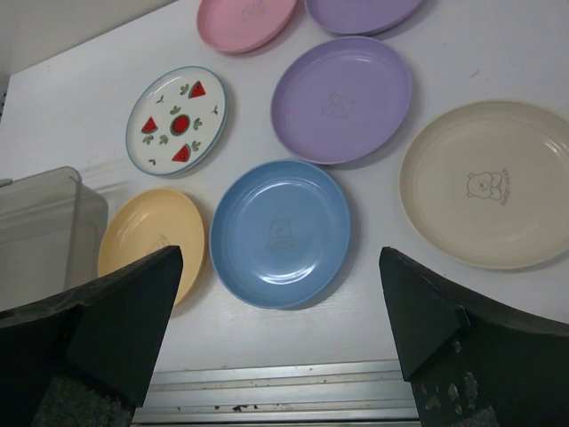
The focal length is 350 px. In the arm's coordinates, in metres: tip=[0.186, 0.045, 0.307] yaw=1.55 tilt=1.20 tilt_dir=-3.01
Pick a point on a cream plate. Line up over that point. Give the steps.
Cream plate: at (484, 183)
Going straight down, the gripper lands at: (382, 297)
Gap right in the image ≈ 0.127 m
Gap up in the image ≈ 0.127 m
Image right, in the arm's axes = (cos(yaw), sin(yaw)) = (cos(1.55), sin(1.55)) = (0.021, 1.000)
Image up, in the arm's axes = (-sin(yaw), cos(yaw)) = (-1.000, 0.021)
Move = gap right × image right + gap up × image up = 0.127 × (0.021, 1.000) + 0.127 × (-1.000, 0.021) = (-0.124, 0.130) m
New position = tip + move = (0.186, 0.045) + (-0.124, 0.130) = (0.062, 0.175) m
Length of the move = √((-0.124)² + 0.130²) = 0.180 m
Lined up before the move (within 0.02 m)? 0.180 ≥ 0.02, so no
